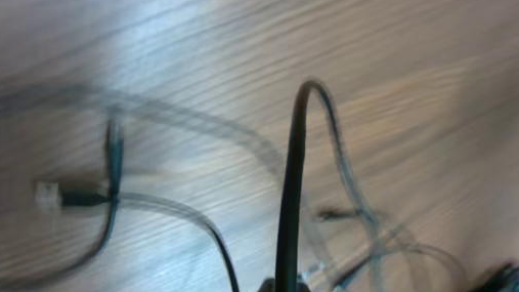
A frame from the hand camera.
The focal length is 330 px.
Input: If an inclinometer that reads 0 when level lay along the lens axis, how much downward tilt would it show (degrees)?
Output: 64
